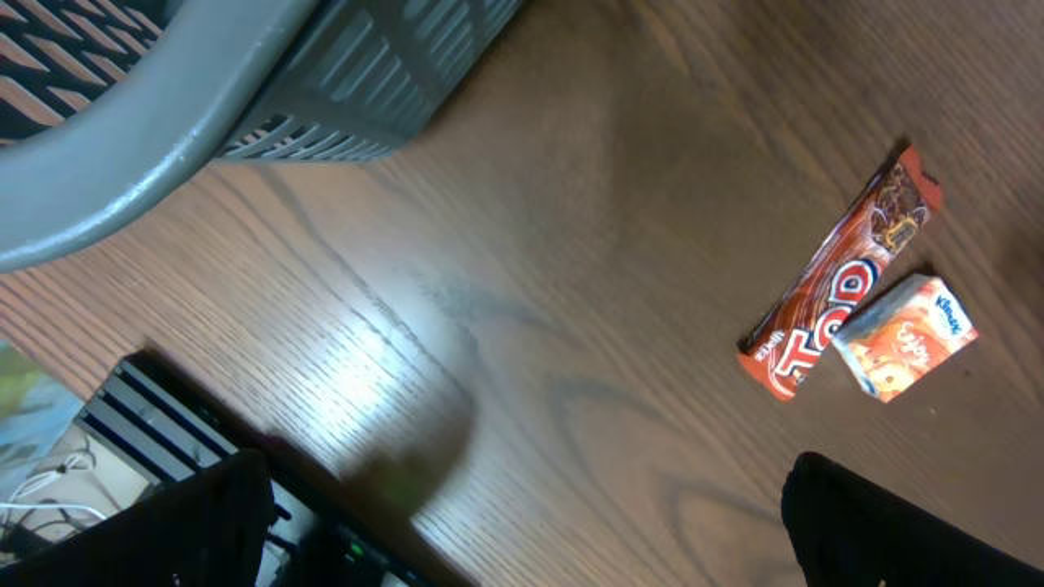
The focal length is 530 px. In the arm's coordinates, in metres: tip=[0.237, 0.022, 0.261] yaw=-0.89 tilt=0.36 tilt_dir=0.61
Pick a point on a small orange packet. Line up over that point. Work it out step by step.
Small orange packet: at (911, 328)
Going straight down, the gripper lands at: (514, 304)
Gap right in the image ≈ 0.252 m
Gap up in the image ≈ -0.008 m
Image right, in the arm's axes = (cos(yaw), sin(yaw)) = (cos(-0.89), sin(-0.89)) = (0.629, -0.777)
Image up, in the arm's axes = (-sin(yaw), cos(yaw)) = (0.777, 0.629)
Move = gap right * image right + gap up * image up = 0.252 * (0.629, -0.777) + (-0.008) * (0.777, 0.629) = (0.152, -0.201) m
New position = tip + move = (0.237, 0.022) + (0.152, -0.201) = (0.389, -0.179) m
Length of the move = sqrt(0.152^2 + (-0.201)^2) = 0.252 m
Lined up before the move (within 0.02 m)? 0.252 >= 0.02, so no
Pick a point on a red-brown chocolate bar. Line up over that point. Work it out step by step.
Red-brown chocolate bar: at (898, 203)
Going straight down, the gripper lands at: (514, 304)
Gap right in the image ≈ 0.245 m
Gap up in the image ≈ 0.071 m
Image right, in the arm's axes = (cos(yaw), sin(yaw)) = (cos(-0.89), sin(-0.89)) = (0.629, -0.777)
Image up, in the arm's axes = (-sin(yaw), cos(yaw)) = (0.777, 0.629)
Move = gap right * image right + gap up * image up = 0.245 * (0.629, -0.777) + 0.071 * (0.777, 0.629) = (0.209, -0.146) m
New position = tip + move = (0.237, 0.022) + (0.209, -0.146) = (0.446, -0.124) m
Length of the move = sqrt(0.209^2 + (-0.146)^2) = 0.255 m
Lined up before the move (within 0.02 m)? 0.255 >= 0.02, so no
